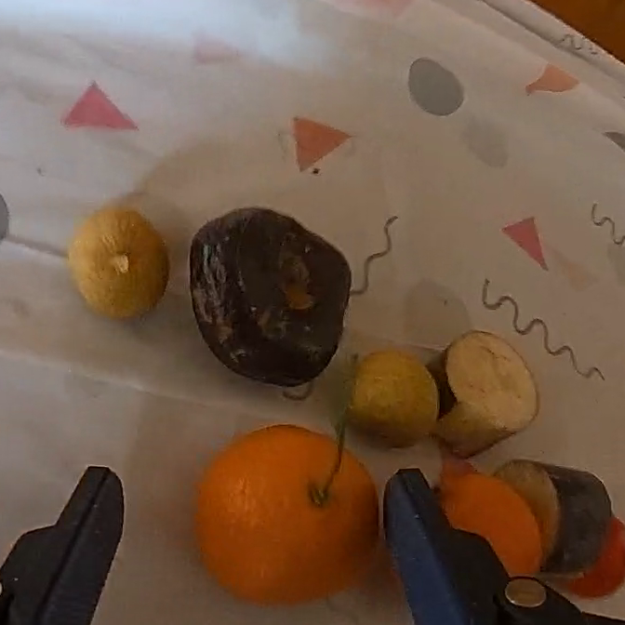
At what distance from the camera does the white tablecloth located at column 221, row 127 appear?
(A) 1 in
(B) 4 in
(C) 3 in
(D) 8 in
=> D
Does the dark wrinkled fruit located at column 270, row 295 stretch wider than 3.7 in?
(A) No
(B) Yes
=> A
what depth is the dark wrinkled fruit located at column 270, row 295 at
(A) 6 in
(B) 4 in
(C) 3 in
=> A
